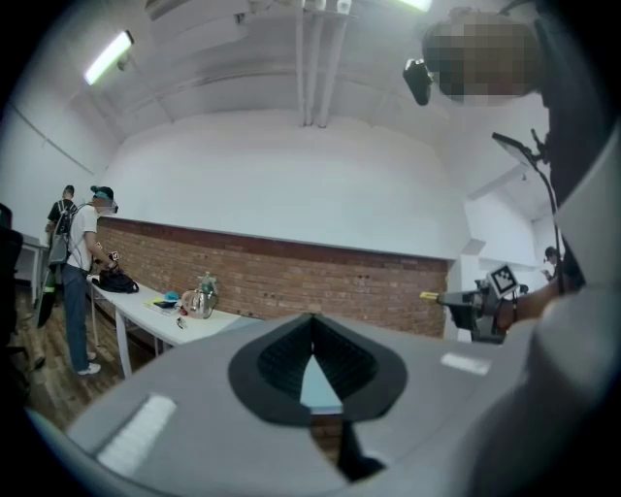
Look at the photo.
Q1. Work out how far point (318, 139) is from point (360, 200). Give it in centimetres. Roughly is fine.
A1. 79

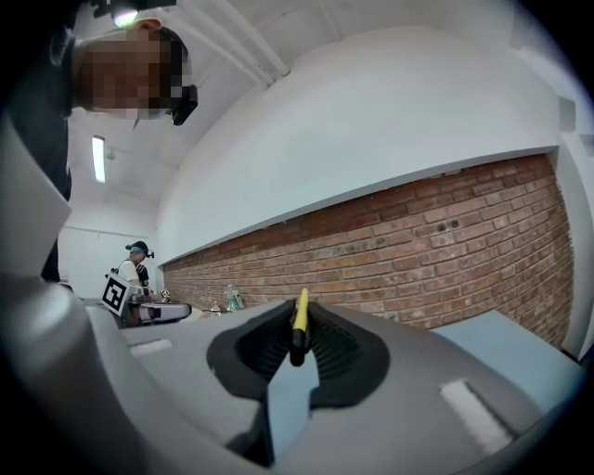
Q2. Work out how far point (263, 247) is from point (309, 280). Give it in centimetres. Roughly is fine.
A2. 37

